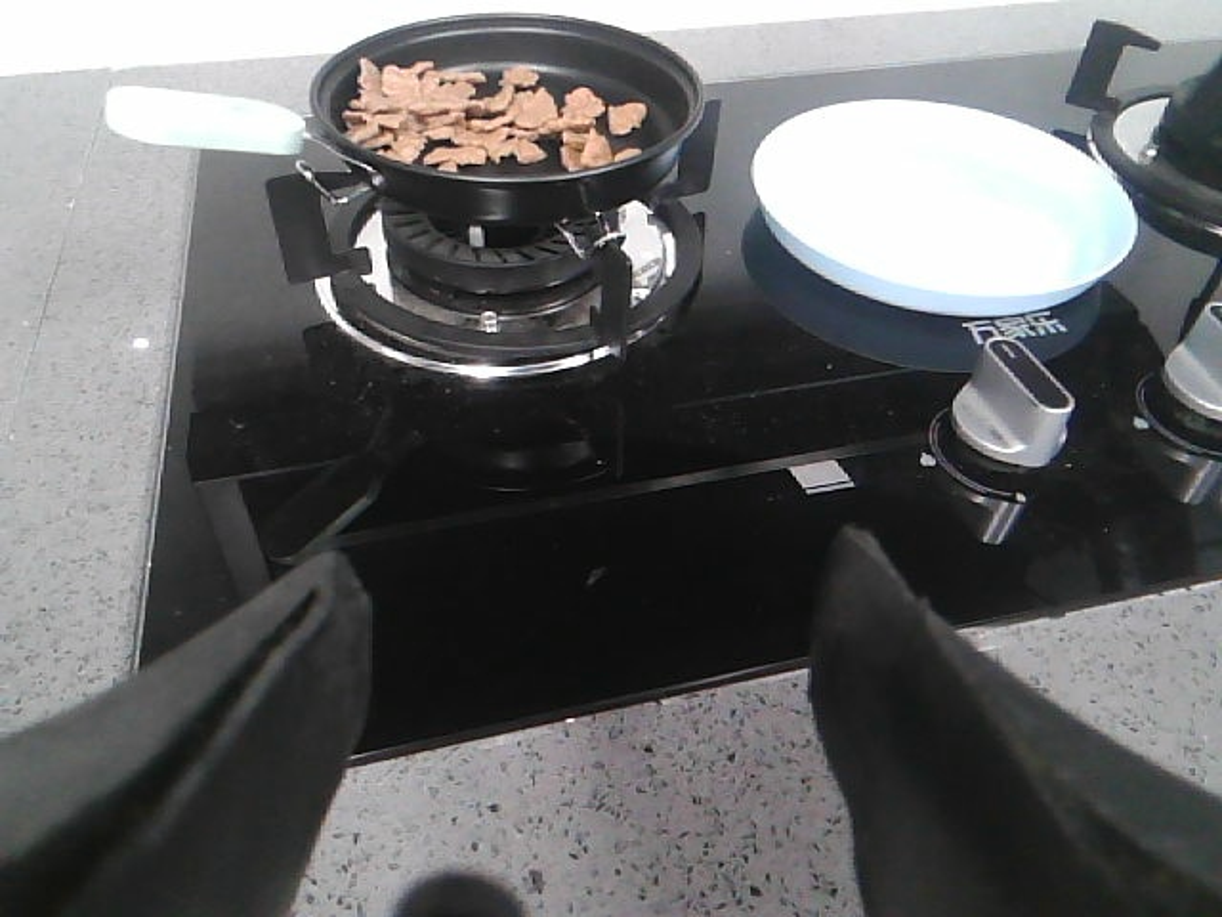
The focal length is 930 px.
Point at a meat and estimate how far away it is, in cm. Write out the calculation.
Position in the image: (417, 113)
Opposite edges: (344, 112), (638, 124)
Apparent size = √((638 − 344)² + (124 − 112)²) = 294 px
True size ≈ 12.8 cm
Depth = focal length × true size / apparent size = 930 × 12.8 / 294 = 40.5 cm
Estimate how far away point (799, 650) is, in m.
0.302
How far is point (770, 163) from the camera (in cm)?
48.6
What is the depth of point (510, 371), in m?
0.391
